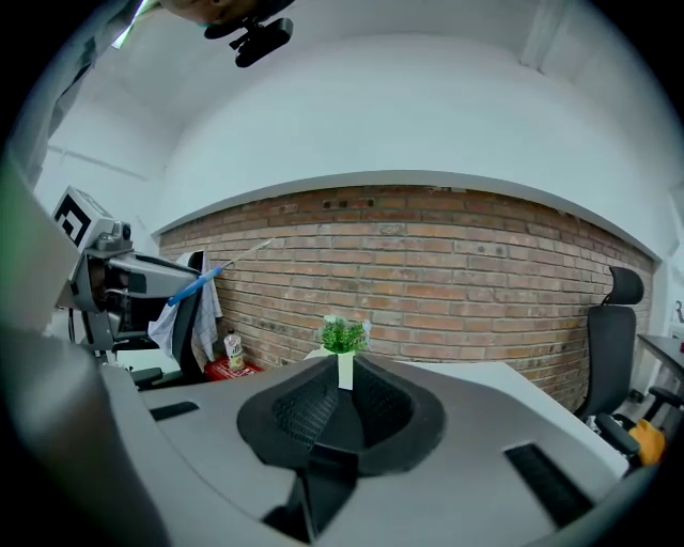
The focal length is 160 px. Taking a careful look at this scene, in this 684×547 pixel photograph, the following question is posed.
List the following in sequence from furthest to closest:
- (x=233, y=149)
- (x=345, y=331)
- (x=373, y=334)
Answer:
(x=233, y=149) → (x=373, y=334) → (x=345, y=331)

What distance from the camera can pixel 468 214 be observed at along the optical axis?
0.546m

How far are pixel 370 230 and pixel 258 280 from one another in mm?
630

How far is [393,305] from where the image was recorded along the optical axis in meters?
0.611

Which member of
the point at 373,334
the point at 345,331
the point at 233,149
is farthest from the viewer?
the point at 233,149

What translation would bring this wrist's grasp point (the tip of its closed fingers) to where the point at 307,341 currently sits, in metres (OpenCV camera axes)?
(-0.164, 0.268, 0.600)

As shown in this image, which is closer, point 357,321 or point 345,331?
point 345,331

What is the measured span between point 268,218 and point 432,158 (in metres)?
0.811

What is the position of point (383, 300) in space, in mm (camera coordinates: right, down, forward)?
(154, 113, 623)

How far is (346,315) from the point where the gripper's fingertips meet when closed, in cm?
56.8

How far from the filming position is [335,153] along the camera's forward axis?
0.554 metres

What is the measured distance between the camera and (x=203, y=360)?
727mm

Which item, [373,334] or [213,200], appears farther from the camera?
[213,200]

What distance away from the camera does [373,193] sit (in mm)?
657

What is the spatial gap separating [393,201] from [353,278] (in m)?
0.367

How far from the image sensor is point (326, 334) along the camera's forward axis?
0.513 m

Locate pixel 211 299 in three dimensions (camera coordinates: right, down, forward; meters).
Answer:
(-0.800, 0.165, 0.804)

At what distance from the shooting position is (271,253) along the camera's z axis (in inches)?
31.04

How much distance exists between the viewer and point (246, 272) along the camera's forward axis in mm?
838

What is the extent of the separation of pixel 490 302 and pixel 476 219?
1.120ft

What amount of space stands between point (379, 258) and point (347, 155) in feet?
1.386

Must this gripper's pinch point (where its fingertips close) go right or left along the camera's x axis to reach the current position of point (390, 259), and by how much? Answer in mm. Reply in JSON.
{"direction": "right", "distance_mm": 191}

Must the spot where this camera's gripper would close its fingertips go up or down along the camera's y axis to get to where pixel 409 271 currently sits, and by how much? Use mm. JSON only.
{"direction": "up", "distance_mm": 55}

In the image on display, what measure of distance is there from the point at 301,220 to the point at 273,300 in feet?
1.393

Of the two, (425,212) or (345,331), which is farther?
(425,212)

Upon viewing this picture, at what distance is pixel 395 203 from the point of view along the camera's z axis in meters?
0.630

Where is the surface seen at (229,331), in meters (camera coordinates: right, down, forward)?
(-0.604, 0.313, 0.717)
